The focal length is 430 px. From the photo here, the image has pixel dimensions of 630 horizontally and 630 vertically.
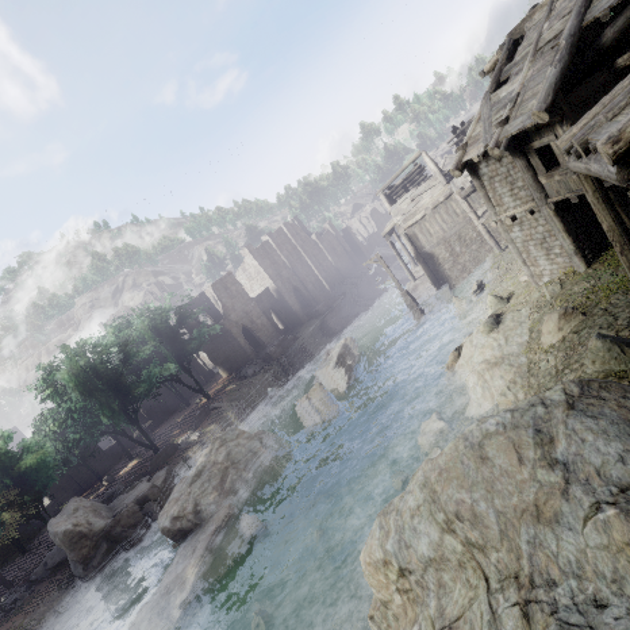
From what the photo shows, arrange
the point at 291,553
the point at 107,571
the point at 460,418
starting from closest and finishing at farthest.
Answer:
the point at 460,418 < the point at 291,553 < the point at 107,571

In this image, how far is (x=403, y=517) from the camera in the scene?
332 inches

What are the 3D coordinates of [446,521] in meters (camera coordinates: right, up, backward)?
(2.24, -3.50, -7.49)

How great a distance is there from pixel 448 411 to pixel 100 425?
29.2 metres

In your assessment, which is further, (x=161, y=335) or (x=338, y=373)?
(x=161, y=335)

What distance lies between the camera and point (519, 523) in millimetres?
6520

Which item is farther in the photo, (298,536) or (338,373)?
(338,373)

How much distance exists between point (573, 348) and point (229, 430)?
2025 centimetres

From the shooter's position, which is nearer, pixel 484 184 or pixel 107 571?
pixel 484 184

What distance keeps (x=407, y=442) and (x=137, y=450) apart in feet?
120

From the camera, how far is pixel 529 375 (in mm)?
14073

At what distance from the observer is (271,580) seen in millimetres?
16549

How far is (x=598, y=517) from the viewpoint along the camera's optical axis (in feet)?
18.7

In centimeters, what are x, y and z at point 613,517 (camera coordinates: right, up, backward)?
(374, -253, -551)

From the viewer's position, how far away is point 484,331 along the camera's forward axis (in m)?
18.0

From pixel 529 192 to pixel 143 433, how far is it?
3303 cm

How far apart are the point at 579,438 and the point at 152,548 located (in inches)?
1001

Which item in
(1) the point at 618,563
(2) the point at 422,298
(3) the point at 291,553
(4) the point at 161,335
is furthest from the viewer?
(4) the point at 161,335

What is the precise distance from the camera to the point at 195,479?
23255mm

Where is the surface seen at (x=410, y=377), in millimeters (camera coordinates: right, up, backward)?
(5191, -3383, -23664)

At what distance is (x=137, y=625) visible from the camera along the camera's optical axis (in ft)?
56.6

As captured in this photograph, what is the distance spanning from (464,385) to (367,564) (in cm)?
1064

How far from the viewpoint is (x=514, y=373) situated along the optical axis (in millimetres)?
14553
